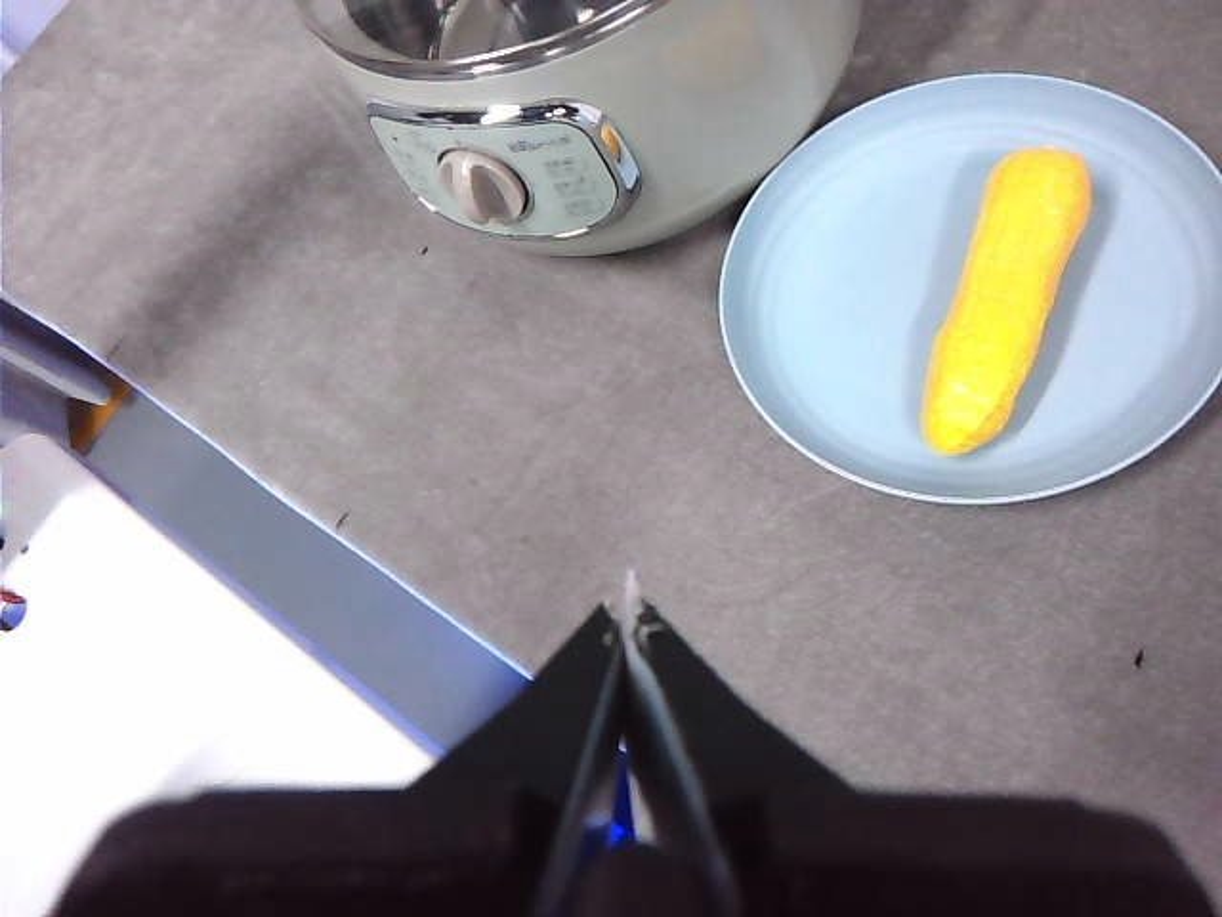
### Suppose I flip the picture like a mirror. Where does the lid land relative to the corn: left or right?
Right

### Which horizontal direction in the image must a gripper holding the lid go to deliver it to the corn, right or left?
Right

